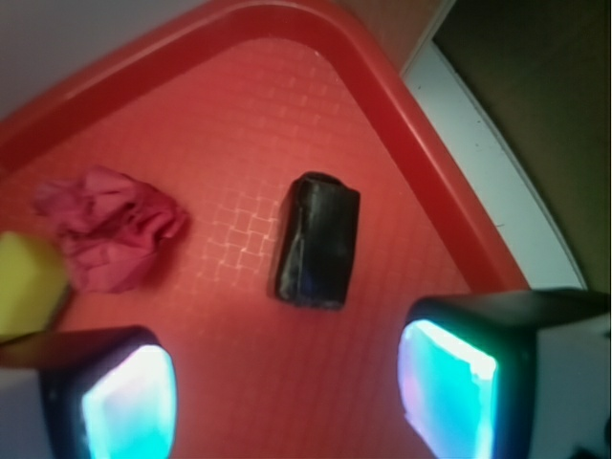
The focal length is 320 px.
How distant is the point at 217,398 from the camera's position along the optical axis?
13.9cm

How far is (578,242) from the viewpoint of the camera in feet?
0.489

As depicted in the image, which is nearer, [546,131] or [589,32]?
[589,32]

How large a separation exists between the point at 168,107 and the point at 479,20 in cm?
15.4

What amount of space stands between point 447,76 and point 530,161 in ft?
0.204

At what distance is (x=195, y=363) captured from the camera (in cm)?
14.0

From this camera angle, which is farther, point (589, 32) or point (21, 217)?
point (21, 217)

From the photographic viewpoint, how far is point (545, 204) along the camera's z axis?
15.7 centimetres

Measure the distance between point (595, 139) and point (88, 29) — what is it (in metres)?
0.221

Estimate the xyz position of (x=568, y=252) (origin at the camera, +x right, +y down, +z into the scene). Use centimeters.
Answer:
(14.7, 1.0, 15.6)

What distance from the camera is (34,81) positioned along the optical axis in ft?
0.445

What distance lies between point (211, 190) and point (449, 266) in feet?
0.388

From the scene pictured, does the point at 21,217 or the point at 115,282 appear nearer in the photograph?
the point at 115,282

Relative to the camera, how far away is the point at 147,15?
137 millimetres

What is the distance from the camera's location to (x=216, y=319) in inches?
5.62

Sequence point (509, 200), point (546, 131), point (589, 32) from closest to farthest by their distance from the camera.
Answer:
point (589, 32) → point (546, 131) → point (509, 200)

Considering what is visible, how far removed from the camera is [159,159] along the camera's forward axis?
15.1cm

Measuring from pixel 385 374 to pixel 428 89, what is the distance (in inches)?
5.72

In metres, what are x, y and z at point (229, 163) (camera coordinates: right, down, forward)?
(-0.030, -0.034, 0.151)

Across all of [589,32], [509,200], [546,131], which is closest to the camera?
[589,32]

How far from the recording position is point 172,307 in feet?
0.469

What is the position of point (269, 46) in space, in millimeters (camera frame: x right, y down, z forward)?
(-11, -97, 159)

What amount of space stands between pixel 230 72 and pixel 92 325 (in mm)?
140
